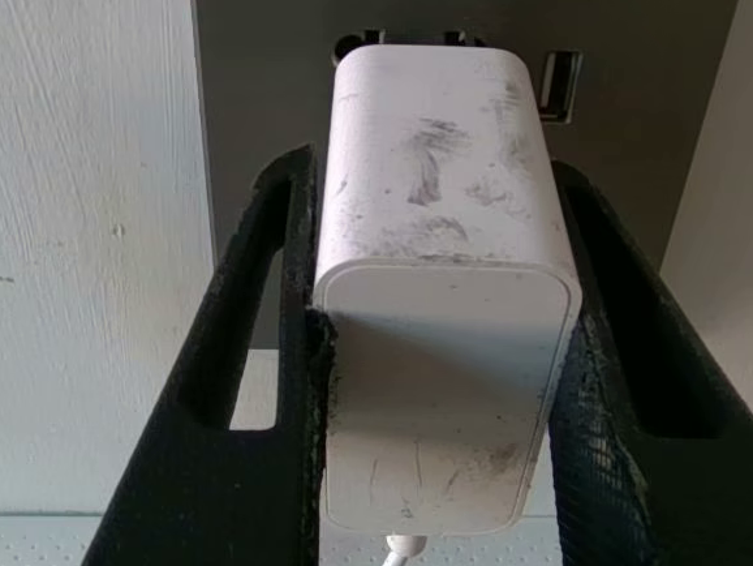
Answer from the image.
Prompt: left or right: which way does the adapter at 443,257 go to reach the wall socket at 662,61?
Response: right

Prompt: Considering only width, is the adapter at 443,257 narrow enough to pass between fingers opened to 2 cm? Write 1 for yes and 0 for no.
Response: 0

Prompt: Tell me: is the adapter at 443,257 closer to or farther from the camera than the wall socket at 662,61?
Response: closer

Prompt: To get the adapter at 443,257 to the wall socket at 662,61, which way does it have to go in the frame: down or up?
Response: up

